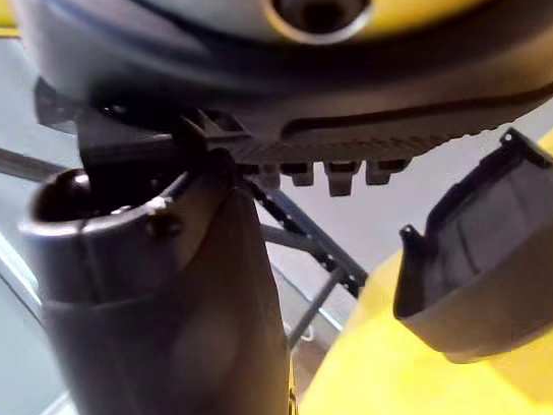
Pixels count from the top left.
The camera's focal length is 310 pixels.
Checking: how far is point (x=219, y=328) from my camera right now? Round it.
0.06m
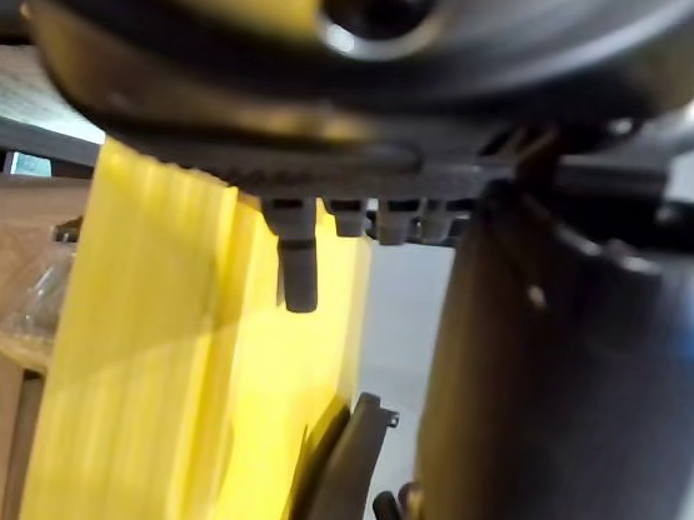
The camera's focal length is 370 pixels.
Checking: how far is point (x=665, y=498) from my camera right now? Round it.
0.04m
